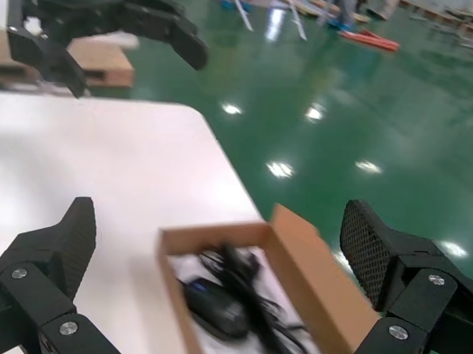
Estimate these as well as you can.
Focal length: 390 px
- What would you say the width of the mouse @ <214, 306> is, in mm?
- 53 mm
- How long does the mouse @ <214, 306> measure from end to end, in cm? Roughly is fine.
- 10 cm
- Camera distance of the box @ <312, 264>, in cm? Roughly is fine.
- 54 cm
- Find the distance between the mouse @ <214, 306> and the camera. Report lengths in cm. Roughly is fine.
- 48 cm
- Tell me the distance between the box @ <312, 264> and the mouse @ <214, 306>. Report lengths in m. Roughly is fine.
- 0.15 m
